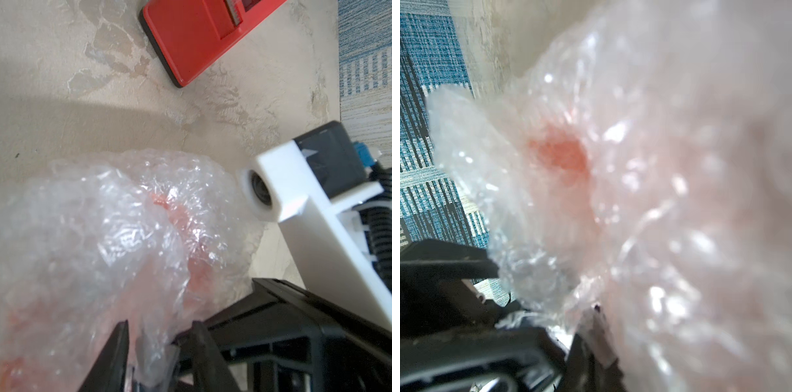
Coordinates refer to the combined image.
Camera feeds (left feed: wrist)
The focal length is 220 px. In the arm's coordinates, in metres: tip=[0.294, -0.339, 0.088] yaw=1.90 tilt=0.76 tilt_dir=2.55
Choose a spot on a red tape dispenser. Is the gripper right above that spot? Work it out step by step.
Red tape dispenser: at (198, 36)
Spot straight below the gripper: (101, 266)
Error right in the picture: about 0.058 m
Error up in the picture: about 0.149 m
Picture right, in the arm's axes = (cos(yaw), sin(yaw)) = (cos(1.90), sin(1.90)) = (-0.323, 0.946)
Picture up, in the arm's axes = (-sin(yaw), cos(yaw)) = (-0.946, -0.323)
Move = error right * picture right + error up * picture up = 0.058 * (-0.323, 0.946) + 0.149 * (-0.946, -0.323) = (-0.160, 0.007) m
New position = tip + move = (0.294, -0.339) + (-0.160, 0.007) = (0.134, -0.332) m
Length of the move = sqrt((-0.160)^2 + 0.007^2) = 0.160 m
Lined up (within 0.02 m)? 0.160 >= 0.02, so no
